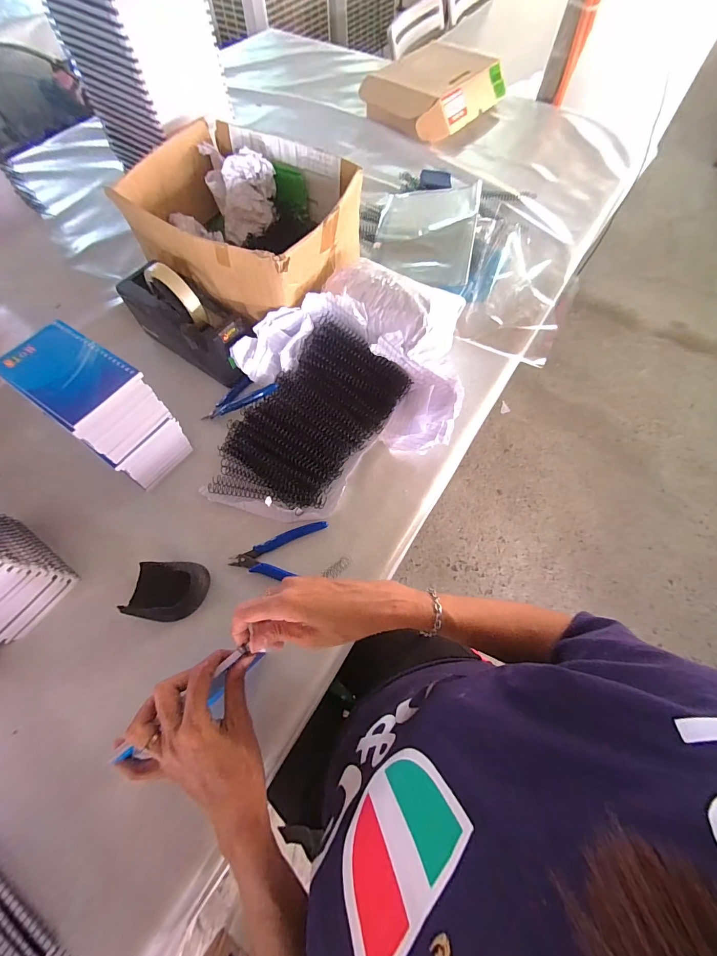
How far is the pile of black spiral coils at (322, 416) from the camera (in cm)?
50.0
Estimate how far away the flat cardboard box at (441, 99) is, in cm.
84.6
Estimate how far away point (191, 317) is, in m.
0.500
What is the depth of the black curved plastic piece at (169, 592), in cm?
41.8
